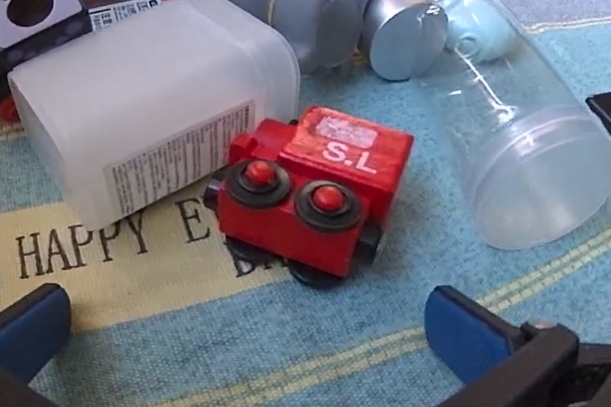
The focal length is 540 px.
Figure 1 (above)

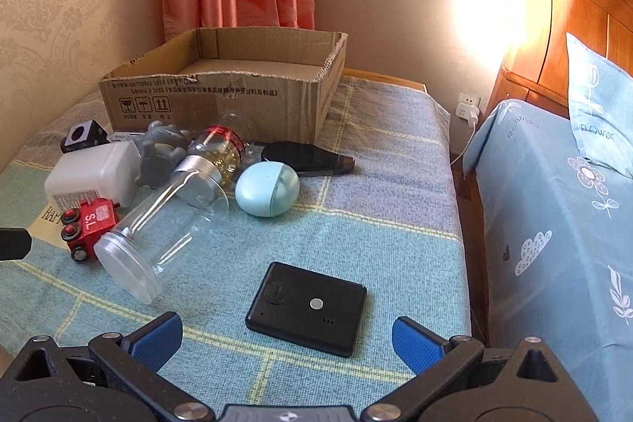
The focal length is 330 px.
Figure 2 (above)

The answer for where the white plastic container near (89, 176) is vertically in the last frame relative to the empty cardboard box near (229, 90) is down.
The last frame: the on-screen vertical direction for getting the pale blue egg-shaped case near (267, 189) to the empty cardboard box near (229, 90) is up
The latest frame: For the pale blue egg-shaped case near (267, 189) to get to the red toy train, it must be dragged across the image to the left.
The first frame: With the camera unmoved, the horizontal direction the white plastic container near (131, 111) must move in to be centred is right.
